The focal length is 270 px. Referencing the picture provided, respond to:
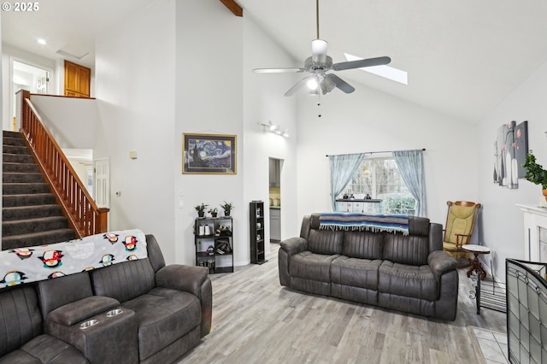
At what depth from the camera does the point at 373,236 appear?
12.5 feet

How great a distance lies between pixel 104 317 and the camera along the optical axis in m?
1.85

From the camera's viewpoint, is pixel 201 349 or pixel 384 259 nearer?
pixel 201 349

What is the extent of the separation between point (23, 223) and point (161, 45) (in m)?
3.40

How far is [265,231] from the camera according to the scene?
5.46 metres

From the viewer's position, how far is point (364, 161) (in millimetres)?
6285

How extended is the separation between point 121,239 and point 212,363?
1407mm

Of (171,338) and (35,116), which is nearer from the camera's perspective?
(171,338)

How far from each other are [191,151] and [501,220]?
4783mm

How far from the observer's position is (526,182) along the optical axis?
9.38ft

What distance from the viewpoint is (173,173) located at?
4.49 metres

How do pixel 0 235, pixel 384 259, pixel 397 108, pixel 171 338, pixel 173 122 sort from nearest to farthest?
pixel 171 338, pixel 0 235, pixel 384 259, pixel 173 122, pixel 397 108

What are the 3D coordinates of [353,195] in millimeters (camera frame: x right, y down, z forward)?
(1880, 312, 6375)

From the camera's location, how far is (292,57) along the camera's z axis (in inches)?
267

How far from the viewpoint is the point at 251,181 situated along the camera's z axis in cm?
520

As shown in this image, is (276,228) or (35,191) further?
(276,228)

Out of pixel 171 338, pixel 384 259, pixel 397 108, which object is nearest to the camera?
pixel 171 338

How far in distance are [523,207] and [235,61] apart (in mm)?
4614

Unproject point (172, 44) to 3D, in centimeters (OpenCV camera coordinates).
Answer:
(-170, -232, 455)

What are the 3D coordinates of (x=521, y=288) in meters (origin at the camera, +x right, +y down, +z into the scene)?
(1.74, 0.75, 1.90)

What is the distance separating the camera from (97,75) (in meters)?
5.85

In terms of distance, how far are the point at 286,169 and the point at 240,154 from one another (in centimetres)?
181

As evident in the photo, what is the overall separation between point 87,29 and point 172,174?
4112 mm
